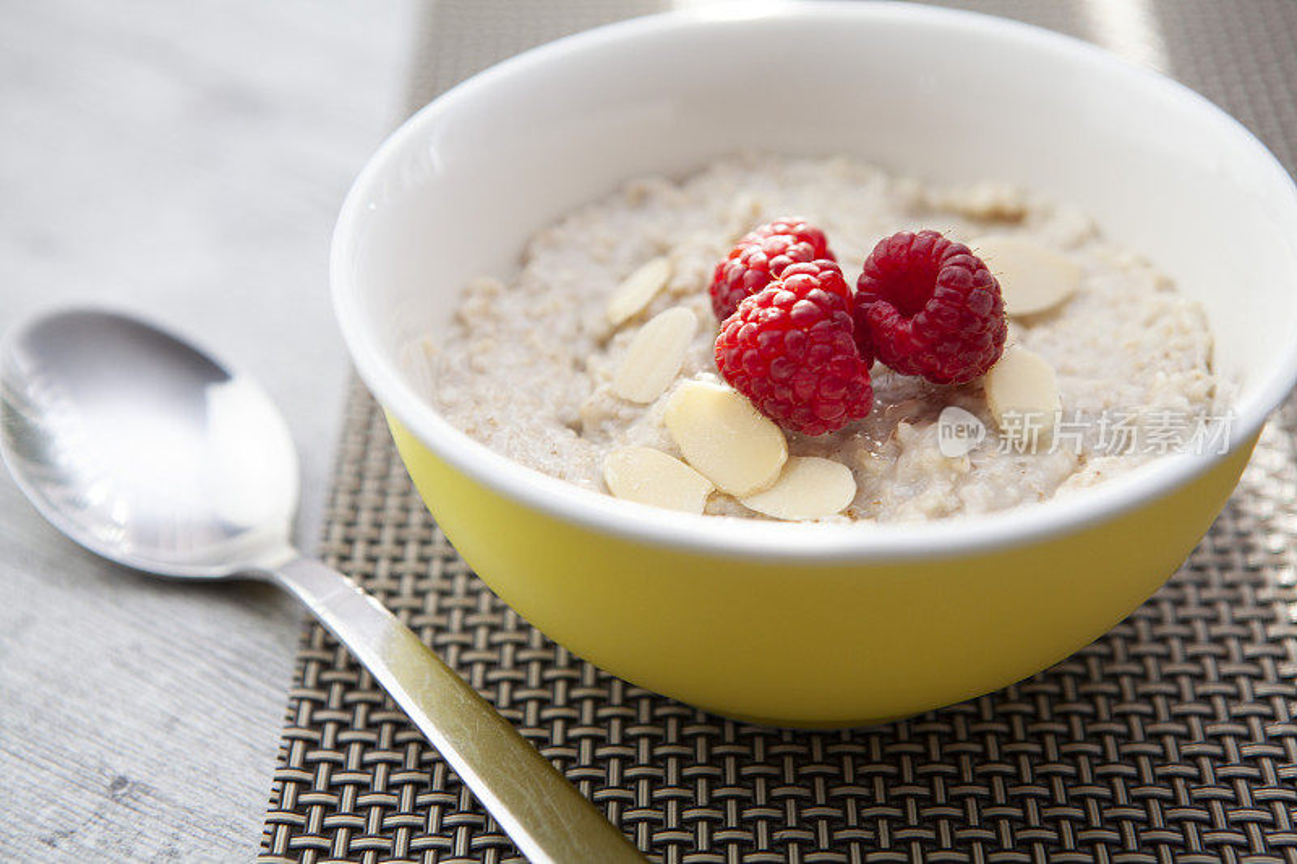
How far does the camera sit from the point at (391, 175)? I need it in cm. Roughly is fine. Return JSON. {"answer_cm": 26}
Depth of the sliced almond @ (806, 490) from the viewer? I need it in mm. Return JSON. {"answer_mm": 242}
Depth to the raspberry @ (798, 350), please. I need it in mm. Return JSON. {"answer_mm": 239}
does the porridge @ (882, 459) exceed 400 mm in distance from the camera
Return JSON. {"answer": false}
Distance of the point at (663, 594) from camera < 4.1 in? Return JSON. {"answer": false}
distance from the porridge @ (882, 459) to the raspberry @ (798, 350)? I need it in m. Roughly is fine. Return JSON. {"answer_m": 0.02}
